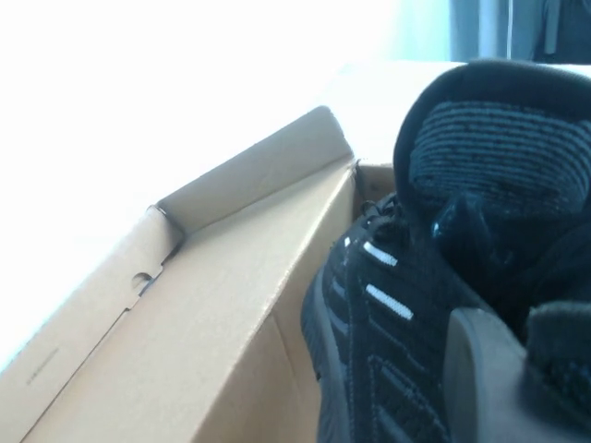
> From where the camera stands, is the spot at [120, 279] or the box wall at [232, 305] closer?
the box wall at [232, 305]
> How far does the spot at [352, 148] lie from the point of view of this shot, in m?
about 0.354 metres
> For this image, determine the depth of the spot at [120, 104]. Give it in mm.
about 448 millimetres
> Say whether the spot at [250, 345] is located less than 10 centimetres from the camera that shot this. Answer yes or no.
no
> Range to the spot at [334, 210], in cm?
about 33.8 centimetres
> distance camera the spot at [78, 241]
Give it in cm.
about 42.6 centimetres
